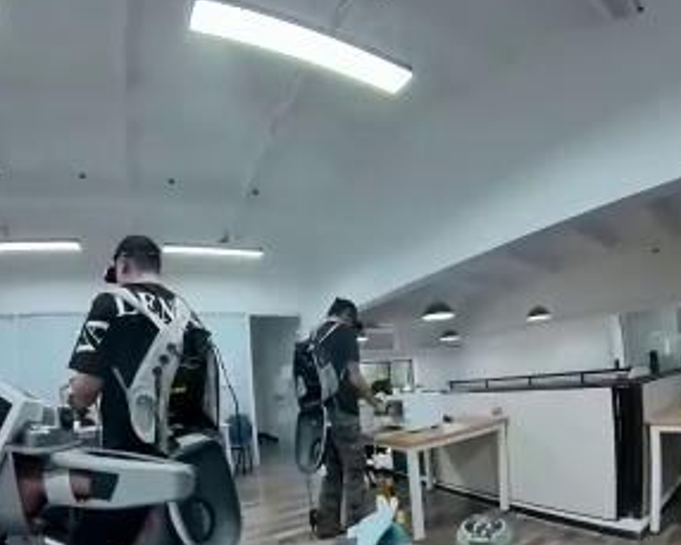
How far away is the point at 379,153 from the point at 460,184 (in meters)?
1.291

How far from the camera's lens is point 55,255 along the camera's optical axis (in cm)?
490.0

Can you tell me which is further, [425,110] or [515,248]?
[425,110]

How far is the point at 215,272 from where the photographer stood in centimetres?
590.0

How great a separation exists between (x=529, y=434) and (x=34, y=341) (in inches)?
247.85

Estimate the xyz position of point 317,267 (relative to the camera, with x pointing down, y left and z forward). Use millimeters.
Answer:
(-88, 383, 6172)

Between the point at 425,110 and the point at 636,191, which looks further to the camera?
the point at 425,110

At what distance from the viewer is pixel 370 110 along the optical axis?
3.661 m

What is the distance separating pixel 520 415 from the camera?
2381 millimetres

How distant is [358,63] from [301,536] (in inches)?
129.19

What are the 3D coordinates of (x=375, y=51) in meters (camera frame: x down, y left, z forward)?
(-1.271, -0.176, 1.993)

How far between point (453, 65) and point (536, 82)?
72.1 cm

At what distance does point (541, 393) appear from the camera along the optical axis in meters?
2.251

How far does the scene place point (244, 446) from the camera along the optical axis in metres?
4.779

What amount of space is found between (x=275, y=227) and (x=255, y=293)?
1.142 meters

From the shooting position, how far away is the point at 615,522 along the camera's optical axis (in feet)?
5.141

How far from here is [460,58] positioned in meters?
2.918

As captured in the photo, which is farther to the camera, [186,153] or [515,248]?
[186,153]

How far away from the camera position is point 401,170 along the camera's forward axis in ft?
13.851

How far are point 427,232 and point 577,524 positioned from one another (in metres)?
3.010

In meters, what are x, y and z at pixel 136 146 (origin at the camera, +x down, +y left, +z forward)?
(-1.513, 2.293, 3.926)

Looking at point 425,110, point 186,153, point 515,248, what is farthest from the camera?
point 186,153

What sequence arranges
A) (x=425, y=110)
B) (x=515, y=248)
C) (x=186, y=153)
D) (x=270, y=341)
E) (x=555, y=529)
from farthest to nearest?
(x=270, y=341), (x=186, y=153), (x=425, y=110), (x=515, y=248), (x=555, y=529)
